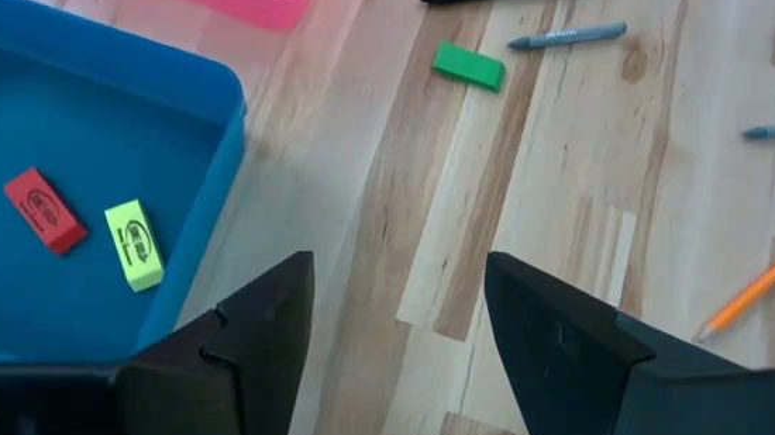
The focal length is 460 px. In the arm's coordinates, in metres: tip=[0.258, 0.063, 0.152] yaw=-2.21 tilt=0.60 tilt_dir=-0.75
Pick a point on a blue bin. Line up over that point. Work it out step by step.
Blue bin: pixel (217, 106)
Spot straight below the gripper: (362, 295)
Error right in the picture ≈ -0.088 m
Error up in the picture ≈ 0.109 m
Picture right, in the arm's axes = (cos(yaw), sin(yaw)) = (cos(-2.21), sin(-2.21)) = (-0.597, -0.803)
Picture up, in the arm's axes = (-sin(yaw), cos(yaw)) = (0.803, -0.597)
Move = error right × picture right + error up × picture up = -0.088 × (-0.597, -0.803) + 0.109 × (0.803, -0.597) = (0.140, 0.006) m
Target = tip + move = (0.258, 0.063) + (0.140, 0.006) = (0.398, 0.069) m
Distance to move = √(0.140² + 0.006²) = 0.140 m
Already lined up (within 0.02 m)? 0.140 ≥ 0.02, so no
